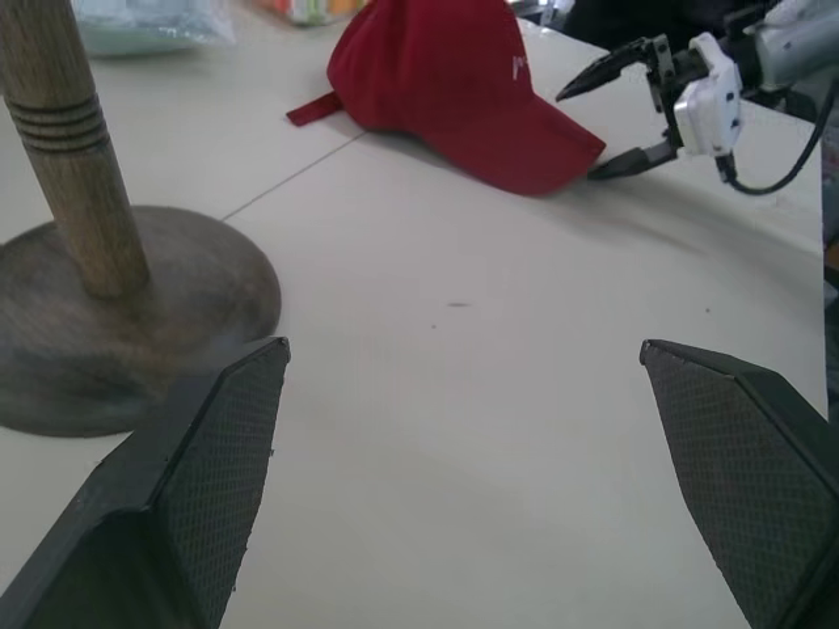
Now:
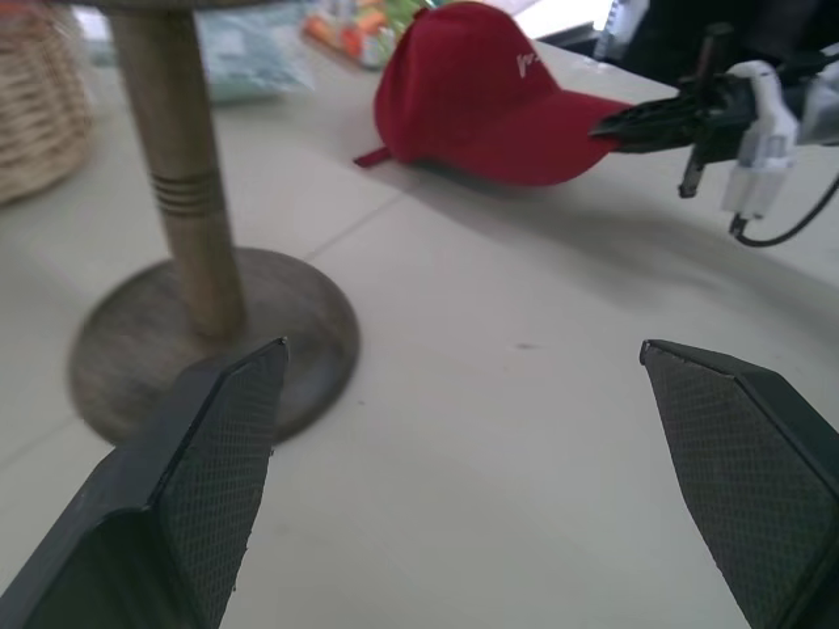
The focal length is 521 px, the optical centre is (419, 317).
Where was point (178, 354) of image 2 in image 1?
[69, 318]
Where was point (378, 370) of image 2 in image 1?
[298, 332]
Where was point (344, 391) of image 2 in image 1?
hidden
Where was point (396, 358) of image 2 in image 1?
[318, 319]
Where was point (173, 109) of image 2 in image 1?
[21, 14]
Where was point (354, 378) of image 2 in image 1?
hidden
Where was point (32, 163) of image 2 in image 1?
out of view
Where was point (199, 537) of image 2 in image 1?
on the gripper
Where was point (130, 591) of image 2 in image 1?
on the gripper
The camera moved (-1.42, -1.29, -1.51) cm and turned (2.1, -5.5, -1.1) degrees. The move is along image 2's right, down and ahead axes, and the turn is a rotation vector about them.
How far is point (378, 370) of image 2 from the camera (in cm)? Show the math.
Same point in image 1: (298, 332)
Lens distortion: small
Corrected for the turn = (298, 332) rotated by (-2.1, 5.5, 1.1) degrees = (349, 349)
Parallax in x = 349 − 378 = -29 px
Pixels from centre = 349 − 419 = -70 px
Depth = (focal length × move right − pixels from centre × move ahead) / parallax = (521 × (-1.42) − (-70) × (-1.51)) / (-29) = (-739.82 − 105.7) / (-29) = -845.52 / (-29) = 29.2 cm
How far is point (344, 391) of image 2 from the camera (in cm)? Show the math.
Same point in image 1: hidden, so can't triangulate
Depth ≈ 27.9 cm
